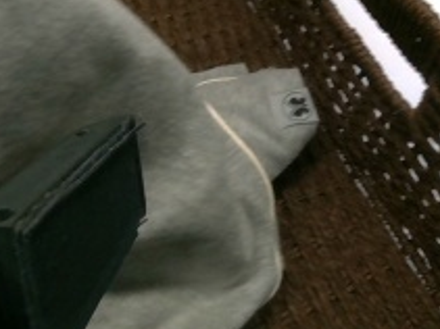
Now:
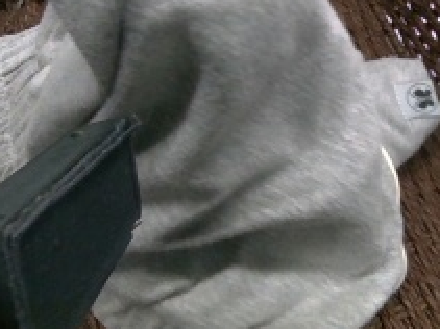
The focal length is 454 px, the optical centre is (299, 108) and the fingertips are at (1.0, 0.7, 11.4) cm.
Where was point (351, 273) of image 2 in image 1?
[222, 286]
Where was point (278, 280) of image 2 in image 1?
[137, 301]
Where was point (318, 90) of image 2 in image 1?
[138, 112]
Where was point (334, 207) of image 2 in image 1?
[174, 224]
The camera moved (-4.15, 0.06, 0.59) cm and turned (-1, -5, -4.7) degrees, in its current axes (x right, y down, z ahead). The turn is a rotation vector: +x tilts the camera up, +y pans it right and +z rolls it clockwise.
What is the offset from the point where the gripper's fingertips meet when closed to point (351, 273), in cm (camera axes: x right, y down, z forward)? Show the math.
In image 1: (222, 286)
Lens distortion: small
Corrected for the turn = (222, 286) rotated by (1, 5, 4.7) degrees = (249, 270)
Parallax in x = 249 − 351 = -102 px
Pixels from centre = 249 − 299 = -50 px
Depth = (focal length × move right − pixels from centre × move ahead) / parallax = (454 × (-4.15) − (-50) × 0.59) / (-102) = (-1884.1 − (-29.5)) / (-102) = -1854.6 / (-102) = 18.2 cm
Right of the camera = (x − centre x) × depth / focal length = (351 − 299) × 18.2 / 454 = 2.1 cm
Down from the camera = (y − centre y) × depth / focal length = (273 − 108) × 18.2 / 454 = 6.6 cm
From the fingertips = (right, down, depth) − fingertips = (2.1, 6.6, 18.2) − (1.0, 0.7, 11.4) = (1.1, 5.9, 6.8) cm
Between the fingers? no
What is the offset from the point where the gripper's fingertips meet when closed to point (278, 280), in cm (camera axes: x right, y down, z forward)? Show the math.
In image 1: (137, 301)
Lens distortion: small
Corrected for the turn = (137, 301) rotated by (1, 5, 4.7) degrees = (167, 275)
Parallax in x = 167 − 278 = -111 px
Pixels from centre = 167 − 299 = -132 px
Depth = (focal length × move right − pixels from centre × move ahead) / parallax = (454 × (-4.15) − (-132) × 0.59) / (-111) = (-1884.1 − (-77.88)) / (-111) = -1806.22 / (-111) = 16.3 cm
Right of the camera = (x − centre x) × depth / focal length = (278 − 299) × 16.3 / 454 = -0.8 cm
Down from the camera = (y − centre y) × depth / focal length = (280 − 108) × 16.3 / 454 = 6.2 cm
From the fingertips = (right, down, depth) − fingertips = (-0.8, 6.2, 16.3) − (1.0, 0.7, 11.4) = (-1.8, 5.5, 4.9) cm
Between the fingers? no
